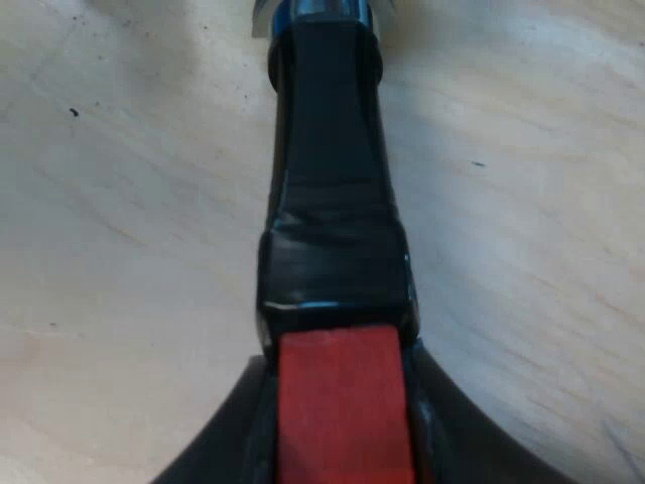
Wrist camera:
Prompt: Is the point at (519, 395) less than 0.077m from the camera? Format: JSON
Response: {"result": false}

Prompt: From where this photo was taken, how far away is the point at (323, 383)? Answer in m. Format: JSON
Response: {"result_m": 0.093}

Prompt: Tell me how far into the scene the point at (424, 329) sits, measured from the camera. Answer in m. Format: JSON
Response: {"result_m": 0.169}

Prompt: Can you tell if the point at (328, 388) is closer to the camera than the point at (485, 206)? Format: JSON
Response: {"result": true}

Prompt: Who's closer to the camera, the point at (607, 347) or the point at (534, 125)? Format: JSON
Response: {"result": "point at (607, 347)"}

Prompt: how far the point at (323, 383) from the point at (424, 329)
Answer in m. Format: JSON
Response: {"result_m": 0.080}

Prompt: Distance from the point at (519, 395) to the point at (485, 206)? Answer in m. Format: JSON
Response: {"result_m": 0.057}

